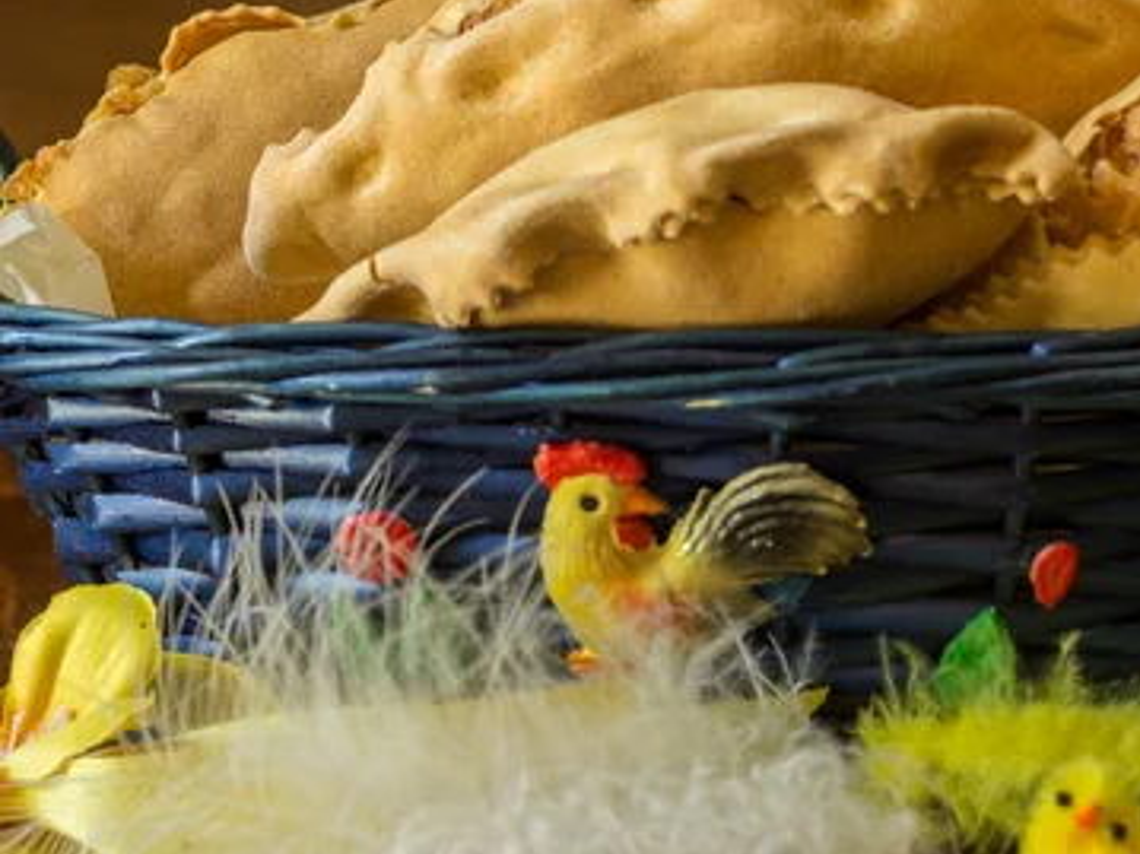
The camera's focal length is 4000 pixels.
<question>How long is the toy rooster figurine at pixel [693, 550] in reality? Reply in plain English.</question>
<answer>Maybe 4.7 centimetres.</answer>
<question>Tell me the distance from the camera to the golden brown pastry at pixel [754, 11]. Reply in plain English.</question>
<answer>That's 62.4 centimetres.</answer>
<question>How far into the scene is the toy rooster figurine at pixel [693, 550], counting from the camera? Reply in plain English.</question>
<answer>It's roughly 58.2 centimetres from the lens.</answer>
